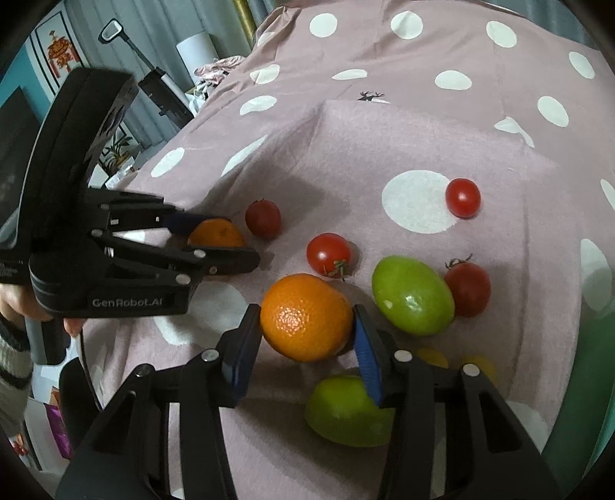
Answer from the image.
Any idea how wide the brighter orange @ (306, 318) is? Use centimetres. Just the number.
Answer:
4.4
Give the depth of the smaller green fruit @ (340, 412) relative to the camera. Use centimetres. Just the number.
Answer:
7.9
